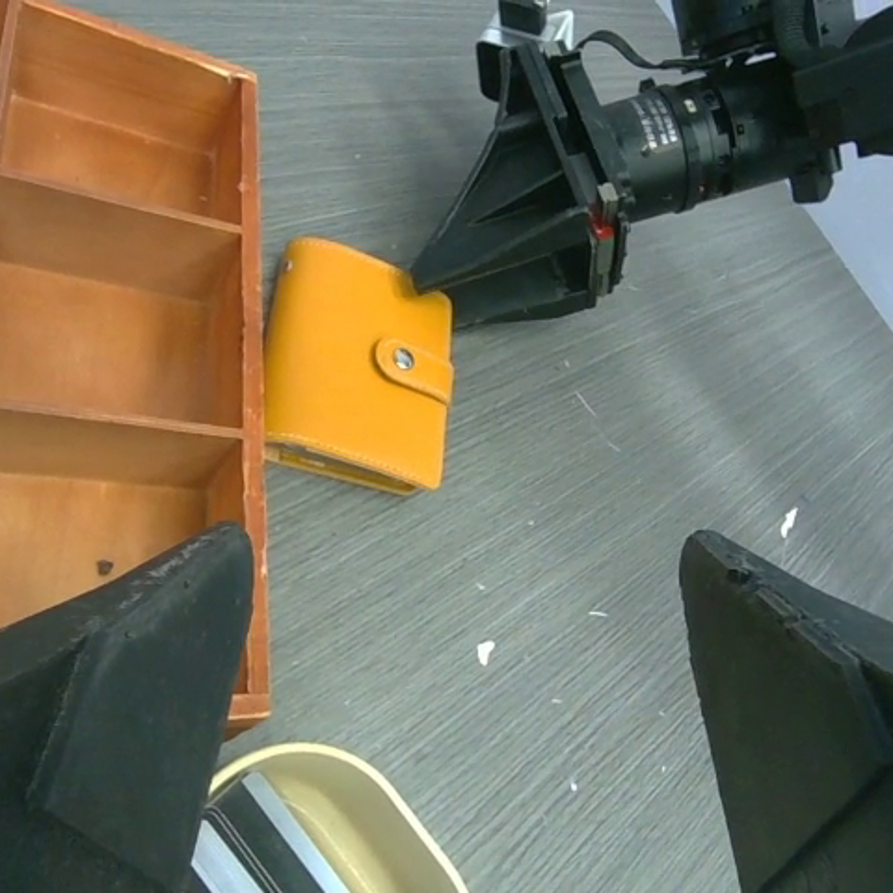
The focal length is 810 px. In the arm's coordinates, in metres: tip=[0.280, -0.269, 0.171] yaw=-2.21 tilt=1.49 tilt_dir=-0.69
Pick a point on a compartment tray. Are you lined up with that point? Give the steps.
Compartment tray: pixel (248, 279)
Spot straight below the gripper: (280, 699)
Gap right in the image ≈ -0.034 m
Gap up in the image ≈ 0.140 m
Image right, in the arm's axes = (cos(yaw), sin(yaw)) = (cos(-2.21), sin(-2.21)) = (-0.597, -0.803)
Image up, in the arm's axes = (-sin(yaw), cos(yaw)) = (0.803, -0.597)
Move = gap right × image right + gap up × image up = -0.034 × (-0.597, -0.803) + 0.140 × (0.803, -0.597) = (0.133, -0.056) m
Target = tip + move = (0.280, -0.269) + (0.133, -0.056) = (0.413, -0.325) m
Length of the move = √(0.133² + (-0.056)²) = 0.144 m
Lined up (within 0.02 m)? 0.144 ≥ 0.02, so no
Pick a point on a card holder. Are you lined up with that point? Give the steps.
Card holder: pixel (356, 363)
Spot straight below the gripper: (280, 699)
Gap right in the image ≈ 0.018 m
Gap up in the image ≈ 0.145 m
Image right, in the arm's axes = (cos(yaw), sin(yaw)) = (cos(-2.21), sin(-2.21)) = (-0.597, -0.803)
Image up, in the arm's axes = (-sin(yaw), cos(yaw)) = (0.803, -0.597)
Move = gap right × image right + gap up × image up = 0.018 × (-0.597, -0.803) + 0.145 × (0.803, -0.597) = (0.106, -0.101) m
Target = tip + move = (0.280, -0.269) + (0.106, -0.101) = (0.386, -0.370) m
Length of the move = √(0.106² + (-0.101)²) = 0.146 m
Lined up (within 0.02 m)? 0.146 ≥ 0.02, so no
